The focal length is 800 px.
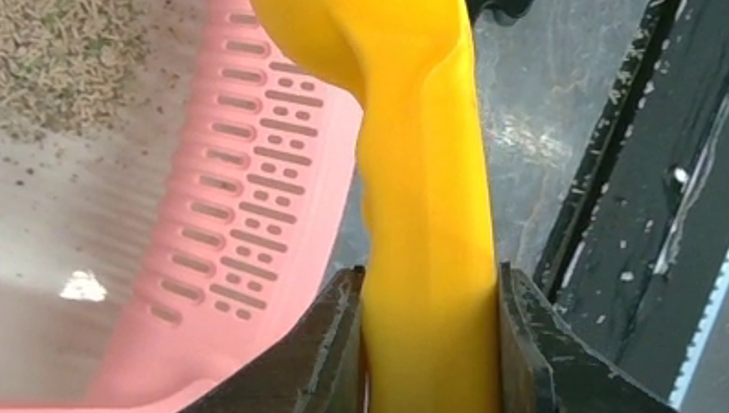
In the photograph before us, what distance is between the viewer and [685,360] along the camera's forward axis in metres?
0.54

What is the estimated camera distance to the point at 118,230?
42.3cm

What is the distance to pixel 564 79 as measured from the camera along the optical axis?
1.632 feet

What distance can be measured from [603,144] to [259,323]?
271 mm

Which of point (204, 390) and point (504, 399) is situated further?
point (204, 390)

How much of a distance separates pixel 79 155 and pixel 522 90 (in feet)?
0.84

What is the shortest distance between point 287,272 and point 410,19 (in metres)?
0.23

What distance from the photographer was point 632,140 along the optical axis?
516 mm

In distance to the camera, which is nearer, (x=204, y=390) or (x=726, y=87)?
(x=204, y=390)

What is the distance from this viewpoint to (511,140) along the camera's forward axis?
0.49 meters

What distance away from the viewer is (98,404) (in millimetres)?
339

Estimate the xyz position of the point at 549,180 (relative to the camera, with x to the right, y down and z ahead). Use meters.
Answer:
(0.120, -0.017, 0.500)

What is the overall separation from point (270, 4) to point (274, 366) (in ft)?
0.29

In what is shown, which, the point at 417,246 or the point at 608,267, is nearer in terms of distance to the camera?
the point at 417,246

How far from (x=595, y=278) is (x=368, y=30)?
15.88 inches

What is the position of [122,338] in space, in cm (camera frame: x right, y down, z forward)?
(-10.3, 5.7, 35.4)

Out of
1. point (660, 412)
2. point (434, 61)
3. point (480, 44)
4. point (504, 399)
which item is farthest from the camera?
point (480, 44)

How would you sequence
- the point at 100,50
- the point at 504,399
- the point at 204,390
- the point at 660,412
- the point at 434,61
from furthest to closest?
the point at 100,50
the point at 204,390
the point at 434,61
the point at 504,399
the point at 660,412

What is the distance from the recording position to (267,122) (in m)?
0.36

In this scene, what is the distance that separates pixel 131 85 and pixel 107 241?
0.08 metres

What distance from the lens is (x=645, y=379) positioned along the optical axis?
53.0 centimetres

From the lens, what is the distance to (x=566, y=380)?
0.09 m

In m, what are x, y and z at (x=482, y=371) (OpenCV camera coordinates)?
(0.019, 0.026, 0.123)
